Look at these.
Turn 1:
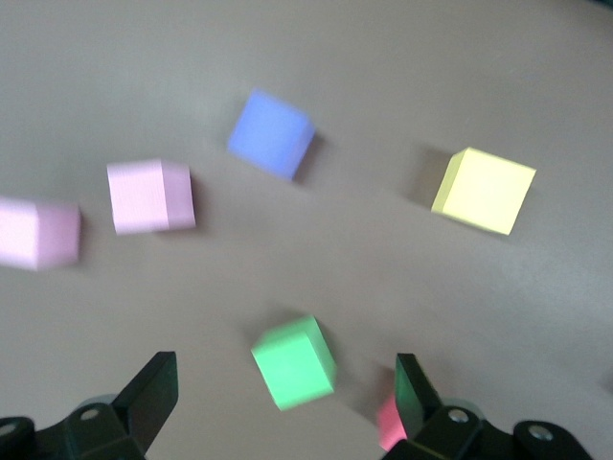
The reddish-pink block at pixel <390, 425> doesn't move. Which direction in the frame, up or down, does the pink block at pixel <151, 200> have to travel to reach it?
down
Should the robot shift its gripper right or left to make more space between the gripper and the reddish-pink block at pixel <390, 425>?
left
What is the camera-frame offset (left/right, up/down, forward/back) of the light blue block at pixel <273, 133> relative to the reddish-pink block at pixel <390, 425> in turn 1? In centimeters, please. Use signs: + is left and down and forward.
(+11.6, -28.9, -2.1)
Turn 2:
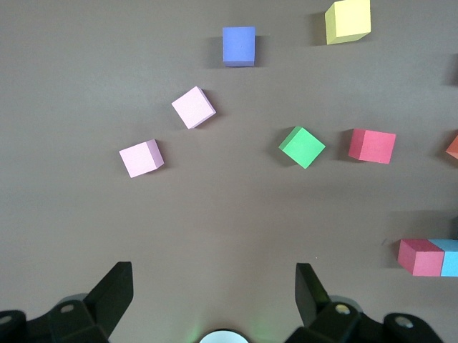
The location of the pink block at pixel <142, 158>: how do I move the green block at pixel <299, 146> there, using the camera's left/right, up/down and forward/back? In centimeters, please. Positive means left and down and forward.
(+31.8, +2.5, +1.6)
